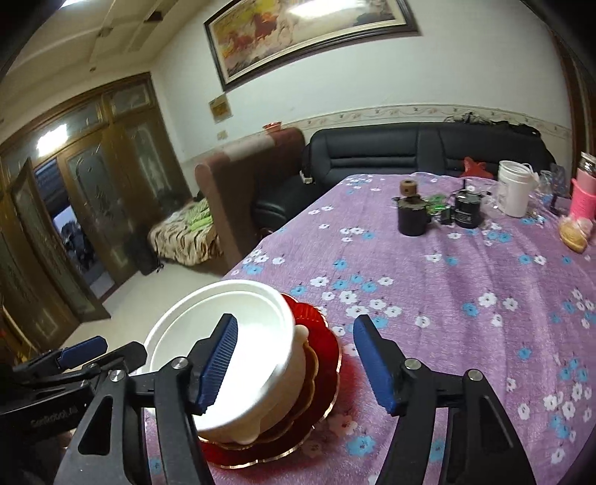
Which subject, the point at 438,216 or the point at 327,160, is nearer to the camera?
the point at 438,216

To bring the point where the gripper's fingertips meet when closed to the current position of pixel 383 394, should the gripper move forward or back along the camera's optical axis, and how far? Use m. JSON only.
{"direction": "back", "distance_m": 0.059}

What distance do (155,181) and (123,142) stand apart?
30.41 inches

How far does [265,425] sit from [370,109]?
5.959 ft

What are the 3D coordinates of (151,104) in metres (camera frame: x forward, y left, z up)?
(2.211, 2.012, 2.167)

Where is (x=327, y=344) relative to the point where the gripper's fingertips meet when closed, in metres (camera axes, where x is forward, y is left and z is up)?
(0.065, -0.030, -0.042)

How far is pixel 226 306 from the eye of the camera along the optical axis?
0.723 ft

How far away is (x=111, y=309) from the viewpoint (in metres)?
1.913

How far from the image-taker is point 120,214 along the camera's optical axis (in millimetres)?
2259

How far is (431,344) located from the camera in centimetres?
20.0

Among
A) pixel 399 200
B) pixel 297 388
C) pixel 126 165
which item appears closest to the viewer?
pixel 297 388

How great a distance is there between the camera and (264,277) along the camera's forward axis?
37.1cm

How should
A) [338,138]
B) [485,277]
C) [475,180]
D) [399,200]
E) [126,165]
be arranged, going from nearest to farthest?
[485,277] → [399,200] → [475,180] → [338,138] → [126,165]

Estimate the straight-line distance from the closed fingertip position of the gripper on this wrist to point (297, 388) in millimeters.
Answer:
70

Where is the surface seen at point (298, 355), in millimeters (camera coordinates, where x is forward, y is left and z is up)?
(163, -4, -74)

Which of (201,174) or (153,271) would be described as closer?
(201,174)

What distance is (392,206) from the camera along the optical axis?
1.556 feet

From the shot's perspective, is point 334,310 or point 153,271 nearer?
point 334,310

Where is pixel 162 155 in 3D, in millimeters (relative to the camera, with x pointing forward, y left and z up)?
(2596, 1830, 1435)

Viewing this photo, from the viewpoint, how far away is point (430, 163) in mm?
1109

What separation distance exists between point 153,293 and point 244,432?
2.291 meters

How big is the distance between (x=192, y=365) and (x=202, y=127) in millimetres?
2948

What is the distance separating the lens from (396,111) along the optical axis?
1.261 meters

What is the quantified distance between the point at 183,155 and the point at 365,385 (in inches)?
137.00

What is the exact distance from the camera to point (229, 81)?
1733mm

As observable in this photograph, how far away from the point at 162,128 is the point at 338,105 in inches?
98.83

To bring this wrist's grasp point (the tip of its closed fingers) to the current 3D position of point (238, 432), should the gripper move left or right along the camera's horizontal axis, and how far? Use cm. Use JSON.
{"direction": "left", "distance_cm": 3.6}
